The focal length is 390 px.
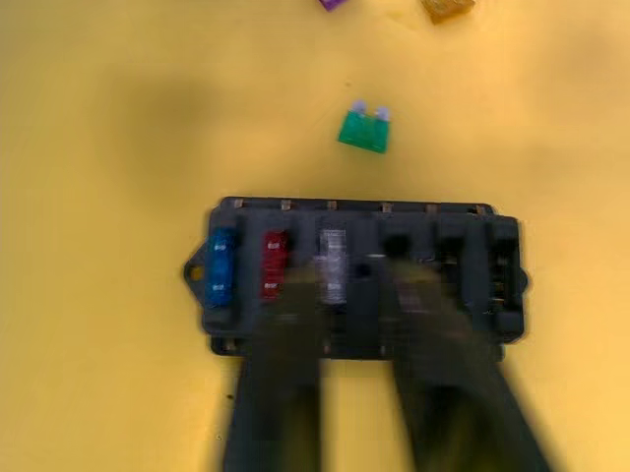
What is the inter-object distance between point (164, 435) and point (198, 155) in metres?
0.093

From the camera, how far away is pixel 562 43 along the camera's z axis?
0.161 metres

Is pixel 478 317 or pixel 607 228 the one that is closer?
pixel 478 317

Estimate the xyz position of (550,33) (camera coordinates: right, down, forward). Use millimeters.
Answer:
(99, -84, 162)

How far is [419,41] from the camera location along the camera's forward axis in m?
0.156

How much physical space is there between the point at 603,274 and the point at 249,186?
0.133 meters

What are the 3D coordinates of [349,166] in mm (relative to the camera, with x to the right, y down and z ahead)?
(12, -24, 142)

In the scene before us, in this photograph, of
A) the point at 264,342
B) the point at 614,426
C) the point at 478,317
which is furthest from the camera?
the point at 614,426

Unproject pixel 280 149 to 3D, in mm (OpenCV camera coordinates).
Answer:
(-14, -30, 141)

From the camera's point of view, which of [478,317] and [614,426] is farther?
[614,426]

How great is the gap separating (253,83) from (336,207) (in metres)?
0.062

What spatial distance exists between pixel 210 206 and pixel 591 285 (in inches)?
5.52

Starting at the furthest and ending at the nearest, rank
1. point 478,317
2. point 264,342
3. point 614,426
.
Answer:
point 614,426 → point 478,317 → point 264,342

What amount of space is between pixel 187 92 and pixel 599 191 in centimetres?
16.1

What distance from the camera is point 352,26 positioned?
15.4 cm

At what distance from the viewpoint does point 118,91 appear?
0.140 meters

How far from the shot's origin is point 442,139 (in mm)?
147

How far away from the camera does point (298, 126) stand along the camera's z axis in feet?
0.469

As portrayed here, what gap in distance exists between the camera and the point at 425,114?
149mm

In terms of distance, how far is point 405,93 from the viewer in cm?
15.0

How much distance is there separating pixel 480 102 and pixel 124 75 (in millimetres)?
137

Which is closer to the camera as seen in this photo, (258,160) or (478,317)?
(478,317)

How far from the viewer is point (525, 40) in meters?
0.160
